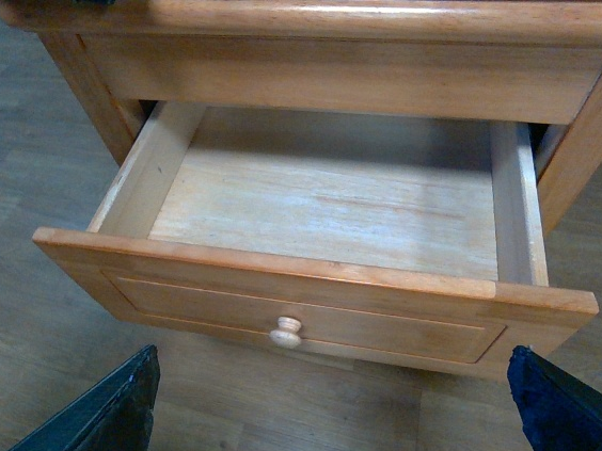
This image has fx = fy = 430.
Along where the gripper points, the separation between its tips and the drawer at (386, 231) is twenty-nine centimetres.
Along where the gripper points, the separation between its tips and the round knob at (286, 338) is seventeen centimetres.
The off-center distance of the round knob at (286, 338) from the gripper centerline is one centimetre to the left.
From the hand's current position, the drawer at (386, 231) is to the right.
